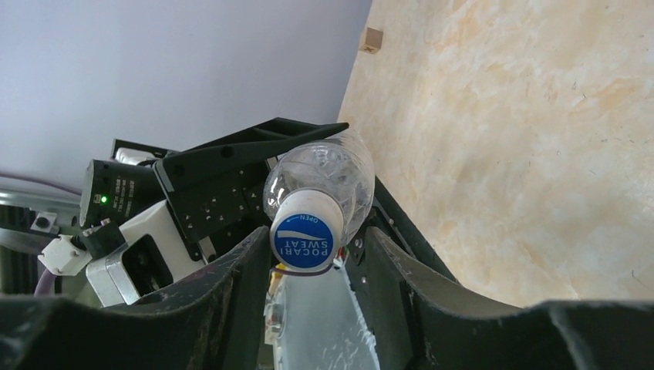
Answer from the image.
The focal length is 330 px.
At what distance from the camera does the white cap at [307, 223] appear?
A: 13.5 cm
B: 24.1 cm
A
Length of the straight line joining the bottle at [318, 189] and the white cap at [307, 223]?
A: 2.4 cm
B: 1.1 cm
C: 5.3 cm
A
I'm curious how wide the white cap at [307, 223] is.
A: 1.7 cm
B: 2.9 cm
B
